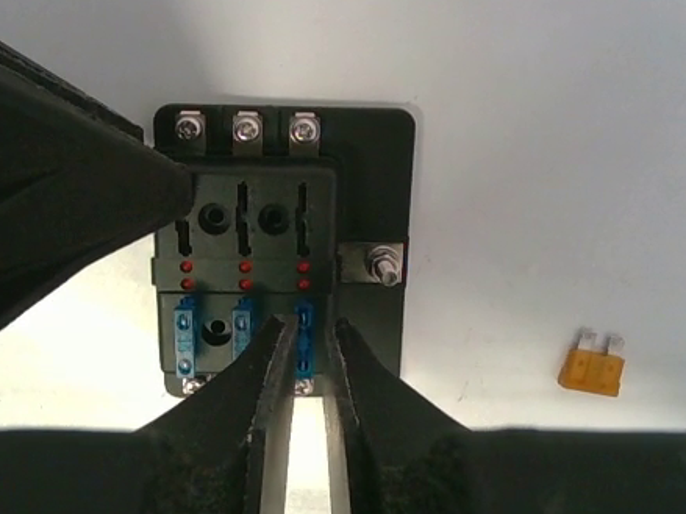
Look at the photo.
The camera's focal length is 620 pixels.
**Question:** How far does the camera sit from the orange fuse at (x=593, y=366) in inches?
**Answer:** 7.6 inches

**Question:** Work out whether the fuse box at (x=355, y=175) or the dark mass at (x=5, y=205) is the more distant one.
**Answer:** the fuse box

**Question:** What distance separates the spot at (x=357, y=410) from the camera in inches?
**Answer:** 3.5 inches

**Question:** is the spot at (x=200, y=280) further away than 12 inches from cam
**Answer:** no

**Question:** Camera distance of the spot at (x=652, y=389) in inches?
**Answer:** 7.9 inches

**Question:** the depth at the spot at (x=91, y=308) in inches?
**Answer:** 7.0 inches

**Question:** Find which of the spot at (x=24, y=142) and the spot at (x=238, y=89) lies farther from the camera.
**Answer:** the spot at (x=238, y=89)

